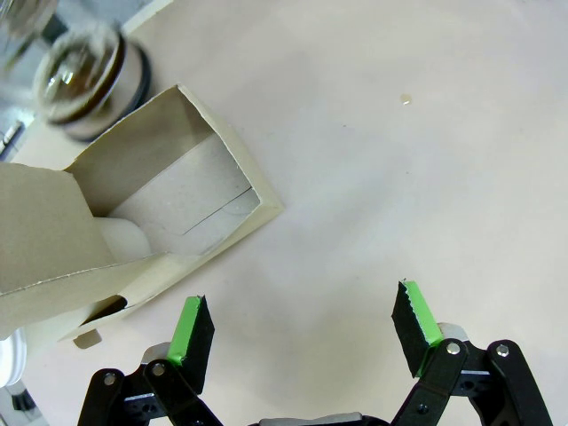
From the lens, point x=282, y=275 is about 236 millimetres away.
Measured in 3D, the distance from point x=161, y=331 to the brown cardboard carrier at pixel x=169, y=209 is 103 millimetres.
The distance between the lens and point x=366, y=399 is 221 millimetres.
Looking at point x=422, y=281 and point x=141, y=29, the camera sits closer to point x=422, y=281.
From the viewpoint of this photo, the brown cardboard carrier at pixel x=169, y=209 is 251 millimetres away.
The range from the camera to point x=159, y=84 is 260 millimetres.
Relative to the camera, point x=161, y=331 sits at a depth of 246 millimetres.
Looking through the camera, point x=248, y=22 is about 251 millimetres away.
